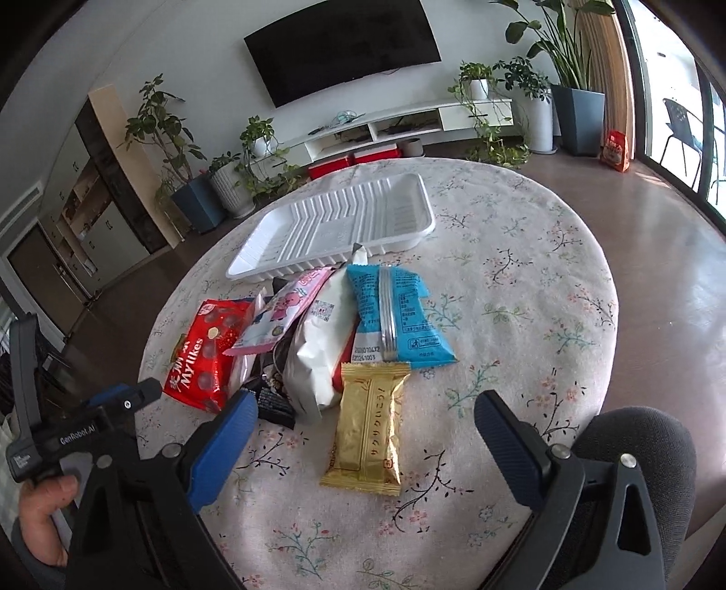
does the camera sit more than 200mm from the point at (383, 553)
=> no
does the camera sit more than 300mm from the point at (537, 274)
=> no
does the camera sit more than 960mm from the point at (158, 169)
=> yes
